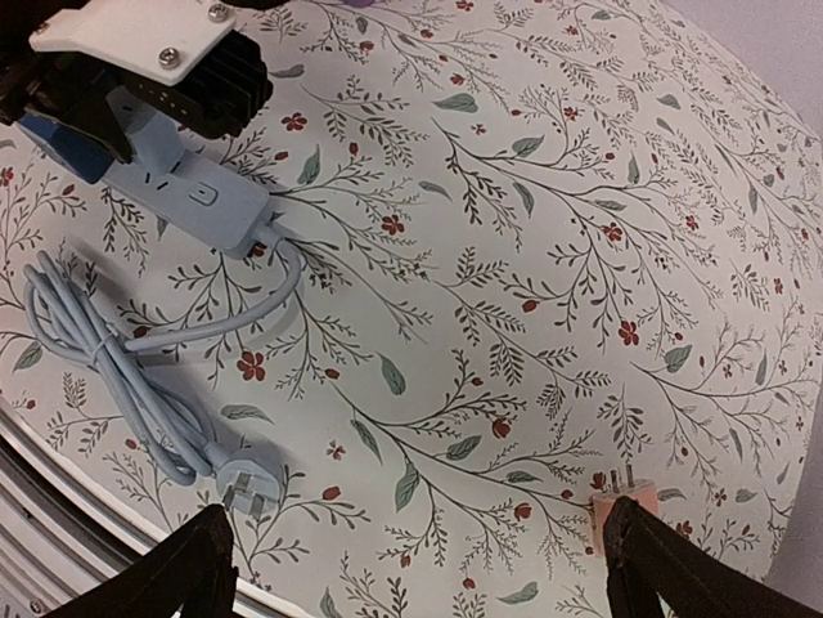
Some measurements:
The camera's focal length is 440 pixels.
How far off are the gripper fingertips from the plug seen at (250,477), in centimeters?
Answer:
approximately 15.1 cm
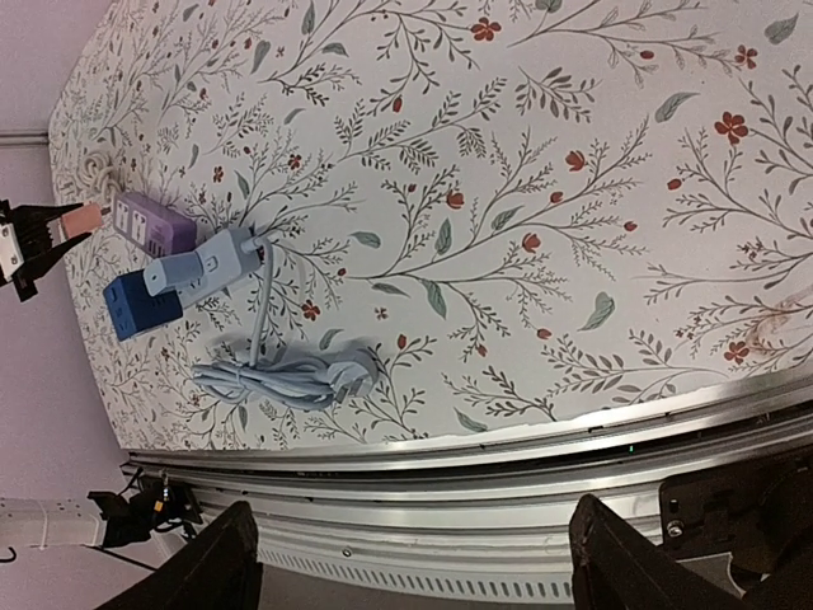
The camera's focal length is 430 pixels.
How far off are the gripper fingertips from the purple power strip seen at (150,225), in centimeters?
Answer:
approximately 44.2 cm
